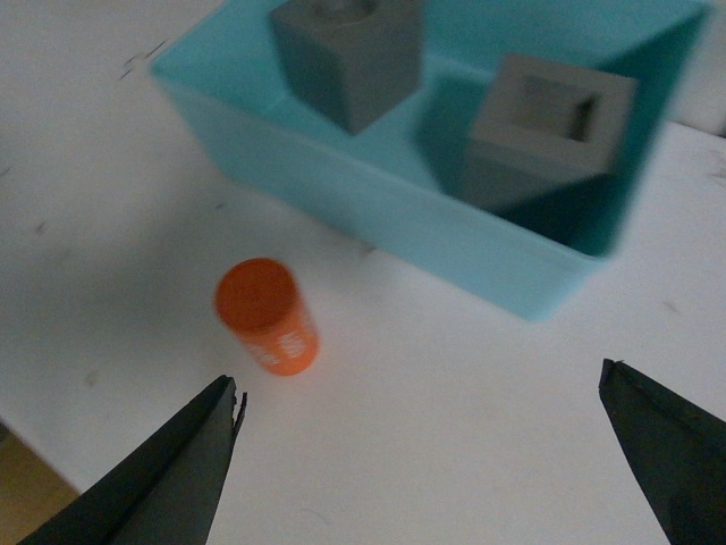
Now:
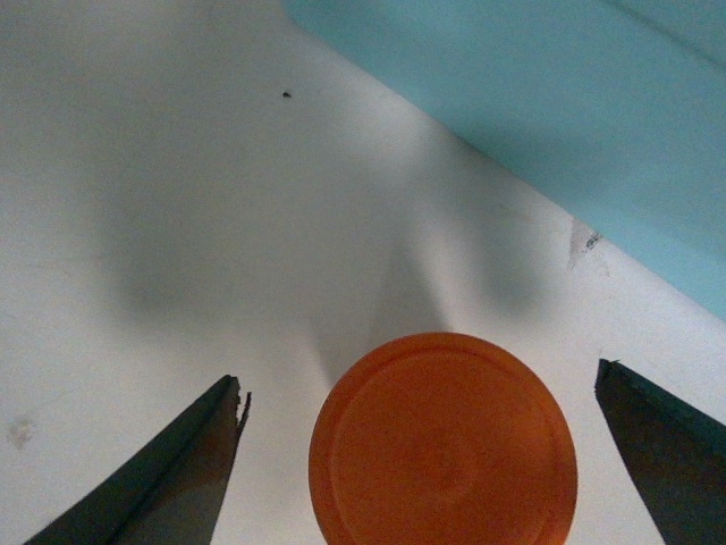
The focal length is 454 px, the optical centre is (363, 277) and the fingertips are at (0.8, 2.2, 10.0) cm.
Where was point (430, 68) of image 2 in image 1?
[282, 174]
